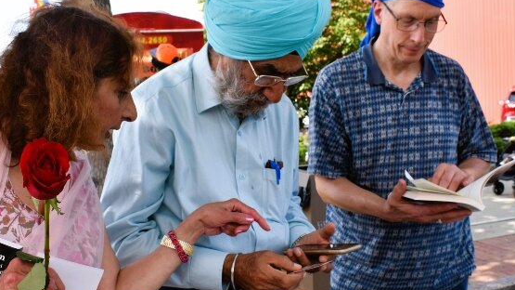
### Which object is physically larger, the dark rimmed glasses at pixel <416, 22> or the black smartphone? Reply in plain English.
The dark rimmed glasses is larger.

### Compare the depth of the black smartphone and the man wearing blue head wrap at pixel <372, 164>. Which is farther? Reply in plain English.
My answer is the man wearing blue head wrap.

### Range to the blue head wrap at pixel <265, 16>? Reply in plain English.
Its depth is about 1.78 m.

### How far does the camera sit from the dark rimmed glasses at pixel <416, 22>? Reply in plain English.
The camera is 2.09 m from the dark rimmed glasses at pixel <416, 22>.

